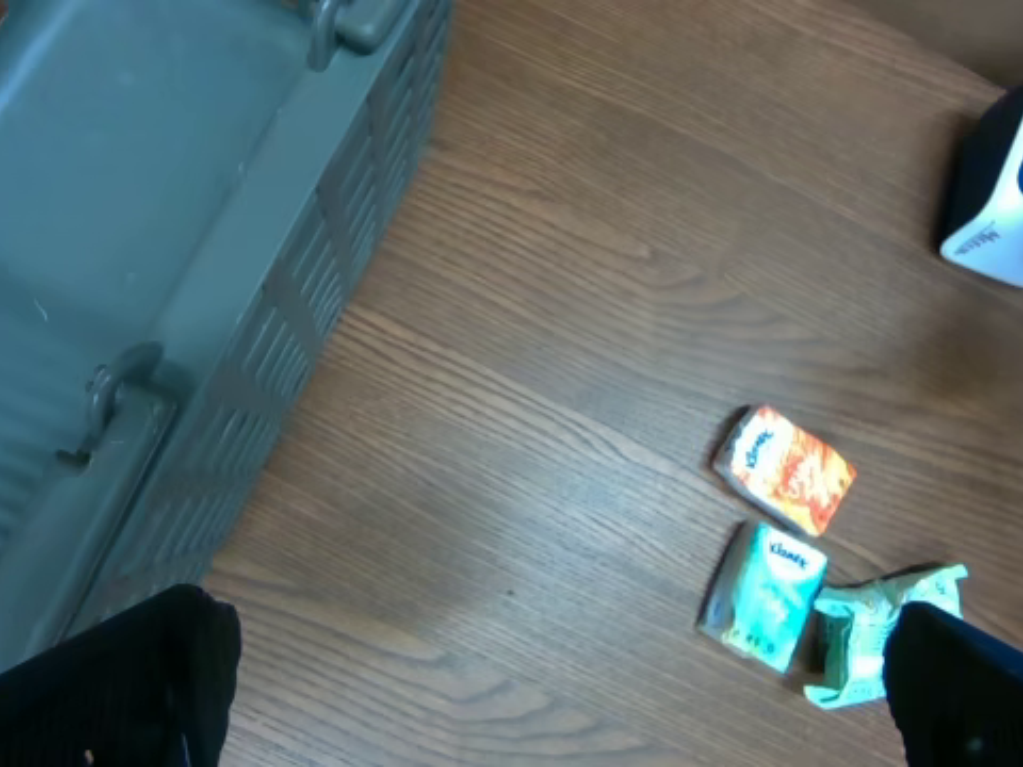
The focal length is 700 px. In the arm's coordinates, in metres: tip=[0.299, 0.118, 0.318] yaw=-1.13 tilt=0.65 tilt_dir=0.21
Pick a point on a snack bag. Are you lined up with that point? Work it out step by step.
Snack bag: at (783, 469)
Going straight down, the gripper lands at: (458, 537)
Error right in the picture ≈ 0.193 m
Error up in the picture ≈ 0.043 m
Picture right, in the arm's axes = (cos(yaw), sin(yaw)) = (cos(-1.13), sin(-1.13)) = (0.427, -0.904)
Picture up, in the arm's axes = (-sin(yaw), cos(yaw)) = (0.904, 0.427)
Move = error right × picture right + error up × picture up = 0.193 × (0.427, -0.904) + 0.043 × (0.904, 0.427) = (0.121, -0.156) m
New position = tip + move = (0.299, 0.118) + (0.121, -0.156) = (0.420, -0.038) m
Distance to move = √(0.121² + (-0.156)²) = 0.197 m
Lined up (within 0.02 m)? 0.197 ≥ 0.02, so no
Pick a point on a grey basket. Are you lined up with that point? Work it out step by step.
Grey basket: at (143, 152)
Going straight down, the gripper lands at: (458, 537)
Error right in the picture ≈ -0.188 m
Error up in the picture ≈ 0.215 m
Picture right, in the arm's axes = (cos(yaw), sin(yaw)) = (cos(-1.13), sin(-1.13)) = (0.427, -0.904)
Picture up, in the arm's axes = (-sin(yaw), cos(yaw)) = (0.904, 0.427)
Move = error right × picture right + error up × picture up = -0.188 × (0.427, -0.904) + 0.215 × (0.904, 0.427) = (0.114, 0.262) m
New position = tip + move = (0.299, 0.118) + (0.114, 0.262) = (0.413, 0.380) m
Distance to move = √(0.114² + 0.262²) = 0.286 m
Lined up (within 0.02 m)? 0.286 ≥ 0.02, so no
